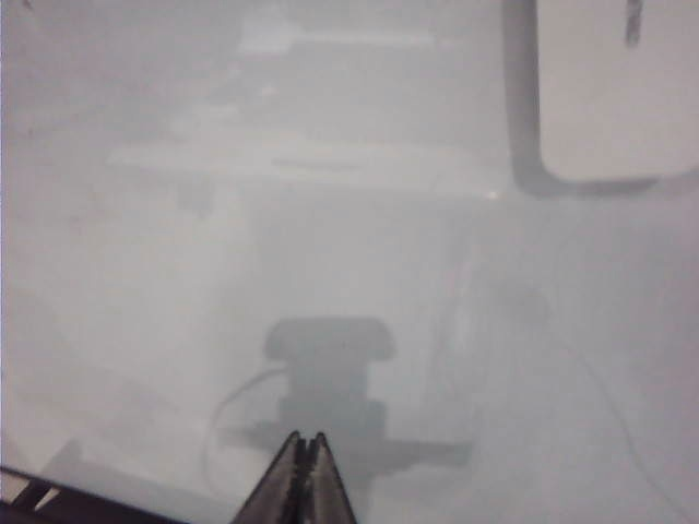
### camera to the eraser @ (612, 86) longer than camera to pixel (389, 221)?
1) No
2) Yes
1)

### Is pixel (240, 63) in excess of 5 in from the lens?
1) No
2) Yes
2)

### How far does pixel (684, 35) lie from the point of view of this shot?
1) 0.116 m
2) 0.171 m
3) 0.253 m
2)

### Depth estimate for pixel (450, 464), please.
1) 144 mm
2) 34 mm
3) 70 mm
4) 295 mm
4)

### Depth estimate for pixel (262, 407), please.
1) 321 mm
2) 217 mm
1)

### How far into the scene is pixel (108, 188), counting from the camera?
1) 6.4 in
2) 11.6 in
2)

